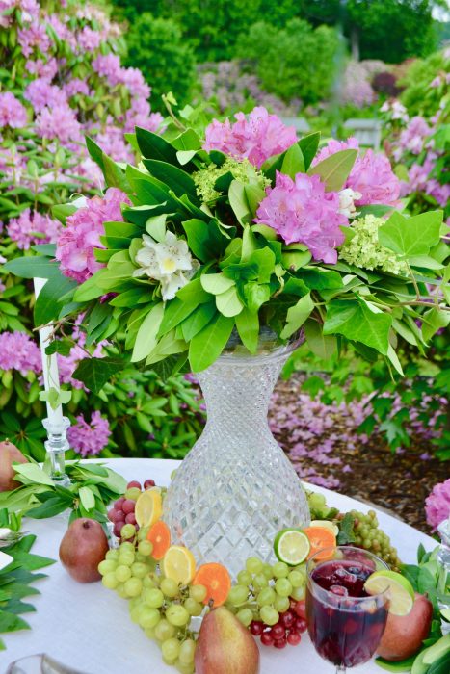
camera-to-lime slice seen at column 393, row 590 distance	1.2 m.
the crystal cut-glass vase seen at column 237, row 466 distance from the red pear seen at column 407, row 631	0.3 m.
straight-line distance the stemmed glass seen at column 344, row 606 to point column 234, row 260	0.4 m.
camera-nearest of the stemmed glass seen at column 344, row 606 and the crystal cut-glass vase seen at column 237, row 466	The stemmed glass.
spatial distance the pink rhododendron blossom seen at column 88, row 234 to the lime slice seen at column 393, row 590	0.6 m.
